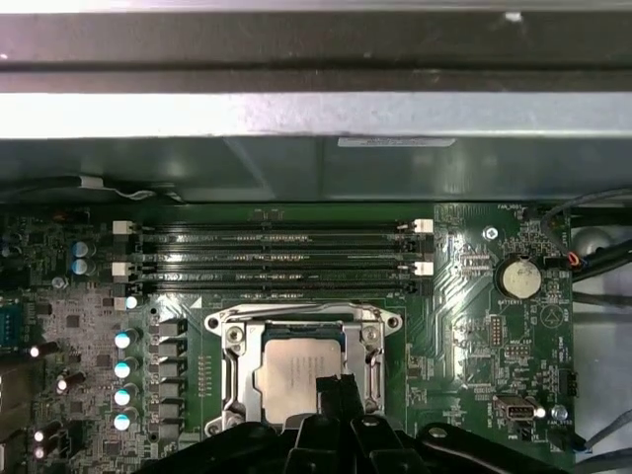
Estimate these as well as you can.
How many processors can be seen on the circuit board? Just one
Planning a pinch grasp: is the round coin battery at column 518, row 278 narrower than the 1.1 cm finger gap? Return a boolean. False
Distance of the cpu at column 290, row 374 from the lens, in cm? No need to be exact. Approx. 20 cm.
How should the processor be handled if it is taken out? Hold it by its edges and avoid touching the contacts underneath.
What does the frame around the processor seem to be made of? It seems to be made of shiny silver metal.
